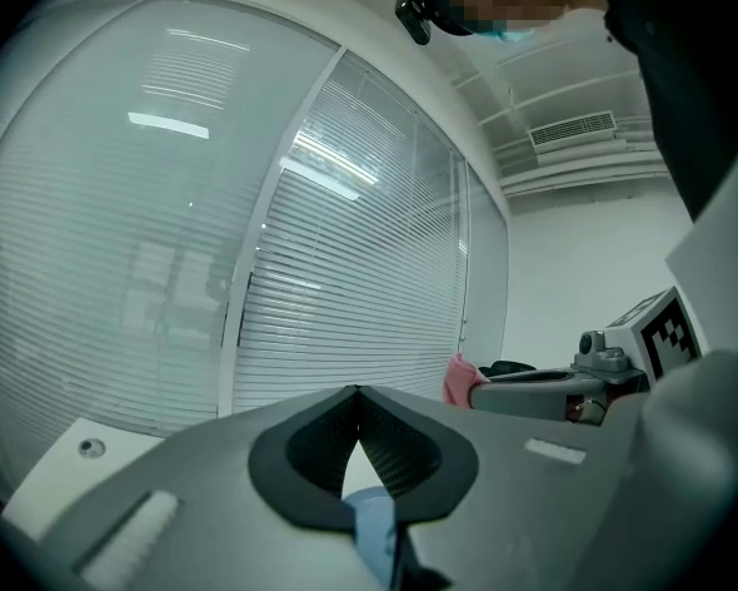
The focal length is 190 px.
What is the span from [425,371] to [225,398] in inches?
30.83

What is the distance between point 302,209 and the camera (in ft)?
1.59

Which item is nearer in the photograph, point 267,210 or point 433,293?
point 267,210

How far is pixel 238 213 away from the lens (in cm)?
37.7

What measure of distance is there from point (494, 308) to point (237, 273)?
175.2 centimetres

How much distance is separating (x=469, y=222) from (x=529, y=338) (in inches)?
51.91

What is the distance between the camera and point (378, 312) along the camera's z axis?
0.66 metres

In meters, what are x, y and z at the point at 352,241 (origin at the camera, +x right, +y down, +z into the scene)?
(-0.053, -0.175, 0.591)

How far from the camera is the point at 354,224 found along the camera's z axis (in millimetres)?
596

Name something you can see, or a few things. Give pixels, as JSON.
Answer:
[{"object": "air vent", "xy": [577, 129]}]

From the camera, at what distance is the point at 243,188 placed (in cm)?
37.8

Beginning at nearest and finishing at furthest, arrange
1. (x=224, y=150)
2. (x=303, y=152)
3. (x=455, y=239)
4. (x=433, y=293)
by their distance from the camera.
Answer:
(x=224, y=150) < (x=303, y=152) < (x=433, y=293) < (x=455, y=239)

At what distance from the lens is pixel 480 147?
5.080ft

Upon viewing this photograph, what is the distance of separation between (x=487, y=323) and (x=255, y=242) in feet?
5.09

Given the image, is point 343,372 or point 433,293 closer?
point 343,372

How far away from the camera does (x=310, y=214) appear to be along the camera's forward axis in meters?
0.50

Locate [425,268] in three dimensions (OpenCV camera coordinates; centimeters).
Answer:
(25.7, -12.2, 83.4)

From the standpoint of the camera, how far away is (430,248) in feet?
2.83
